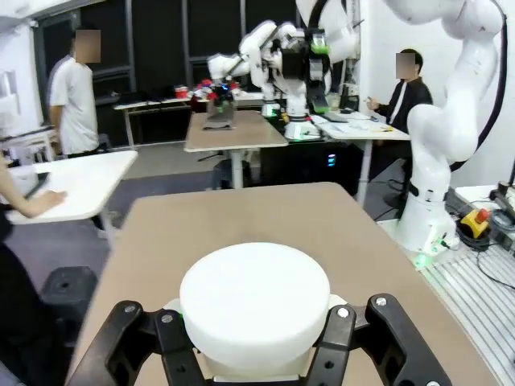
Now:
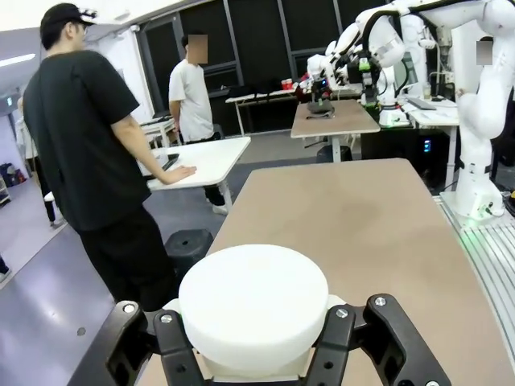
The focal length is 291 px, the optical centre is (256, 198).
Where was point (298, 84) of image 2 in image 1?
[194, 93]
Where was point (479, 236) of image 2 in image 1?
[436, 275]
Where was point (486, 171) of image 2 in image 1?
[444, 199]
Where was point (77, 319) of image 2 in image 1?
out of view
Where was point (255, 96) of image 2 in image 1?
[147, 103]
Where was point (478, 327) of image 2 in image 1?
out of view
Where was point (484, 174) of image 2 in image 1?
[442, 202]
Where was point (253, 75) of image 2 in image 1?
[146, 82]
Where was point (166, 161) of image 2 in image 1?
[34, 182]
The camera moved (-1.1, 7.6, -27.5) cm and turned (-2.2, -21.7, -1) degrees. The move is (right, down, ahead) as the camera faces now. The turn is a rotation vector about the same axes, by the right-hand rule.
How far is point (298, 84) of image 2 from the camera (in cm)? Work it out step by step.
Match in image 1: (194, 93)
Lens distortion: too large to triangulate
Depth ≈ 410.7 cm
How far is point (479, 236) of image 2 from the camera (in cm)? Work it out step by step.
Match in image 1: (436, 275)
Lens distortion: too large to triangulate
Depth ≈ 70.4 cm
